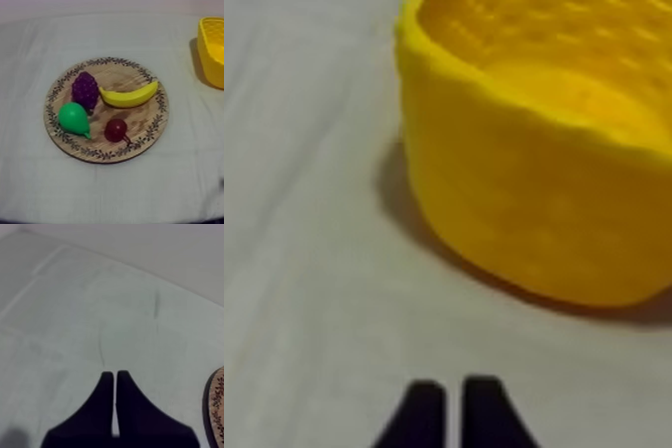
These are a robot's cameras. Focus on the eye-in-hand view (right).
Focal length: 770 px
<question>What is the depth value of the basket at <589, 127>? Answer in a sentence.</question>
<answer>In this image, the depth of the basket at <589, 127> is roughly 273 millimetres.</answer>
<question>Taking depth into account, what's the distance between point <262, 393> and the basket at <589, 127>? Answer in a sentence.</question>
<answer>The segment joining point <262, 393> and the basket at <589, 127> has a length of 161 millimetres.</answer>
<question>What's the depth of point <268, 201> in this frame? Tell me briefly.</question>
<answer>In camera coordinates, point <268, 201> has a depth of 363 millimetres.</answer>
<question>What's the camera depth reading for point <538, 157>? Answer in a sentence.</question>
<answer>From the look of it, point <538, 157> is 289 millimetres from the camera.</answer>
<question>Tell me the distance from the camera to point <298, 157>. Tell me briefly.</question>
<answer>Along the camera's viewing axis, point <298, 157> is 389 millimetres out.</answer>
